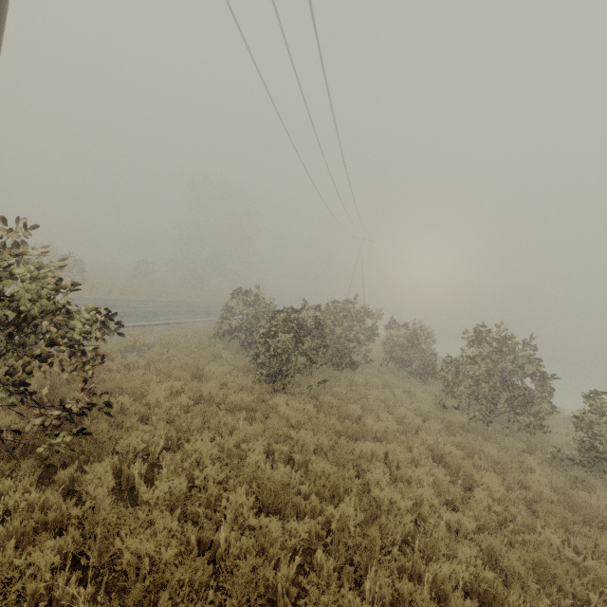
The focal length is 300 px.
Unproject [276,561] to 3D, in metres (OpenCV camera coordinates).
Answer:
(-0.36, 3.48, 4.09)

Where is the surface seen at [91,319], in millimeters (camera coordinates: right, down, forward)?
(-3746, 277, 5363)

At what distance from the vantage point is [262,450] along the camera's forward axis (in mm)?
5922

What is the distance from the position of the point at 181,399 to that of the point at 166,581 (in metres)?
4.50

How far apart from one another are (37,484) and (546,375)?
13452 mm

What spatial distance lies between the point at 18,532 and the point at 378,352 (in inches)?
751

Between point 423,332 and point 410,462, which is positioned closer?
point 410,462

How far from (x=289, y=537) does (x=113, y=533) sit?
241 centimetres

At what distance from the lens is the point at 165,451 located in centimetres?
573

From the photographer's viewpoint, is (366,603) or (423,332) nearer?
(366,603)

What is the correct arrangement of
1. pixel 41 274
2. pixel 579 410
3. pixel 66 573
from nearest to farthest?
pixel 66 573 < pixel 41 274 < pixel 579 410

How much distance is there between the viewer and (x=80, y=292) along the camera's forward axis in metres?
20.9

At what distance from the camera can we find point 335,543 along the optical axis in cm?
448

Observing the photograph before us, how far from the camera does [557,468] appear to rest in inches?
337

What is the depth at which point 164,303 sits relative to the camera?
22859mm

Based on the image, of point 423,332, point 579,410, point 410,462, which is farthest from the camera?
point 423,332

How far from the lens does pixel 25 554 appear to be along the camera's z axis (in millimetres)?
3162

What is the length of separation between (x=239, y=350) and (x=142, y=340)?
13.2 feet

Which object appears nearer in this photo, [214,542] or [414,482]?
[214,542]

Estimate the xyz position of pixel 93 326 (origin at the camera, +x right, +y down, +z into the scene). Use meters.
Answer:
(-3.78, 0.42, 5.46)
